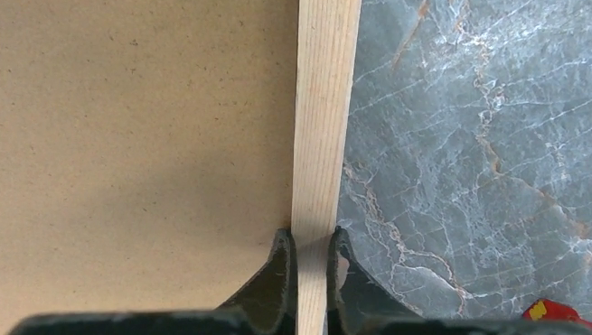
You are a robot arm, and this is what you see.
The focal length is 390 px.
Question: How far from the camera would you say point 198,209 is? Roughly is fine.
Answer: Approximately 15 cm.

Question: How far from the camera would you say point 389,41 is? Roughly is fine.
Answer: Approximately 12 cm.

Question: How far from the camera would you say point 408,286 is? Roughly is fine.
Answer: Approximately 17 cm.

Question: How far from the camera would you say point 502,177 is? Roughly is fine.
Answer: Approximately 14 cm.

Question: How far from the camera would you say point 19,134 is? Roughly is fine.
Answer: Approximately 14 cm.

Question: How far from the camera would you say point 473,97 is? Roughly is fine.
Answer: Approximately 12 cm.

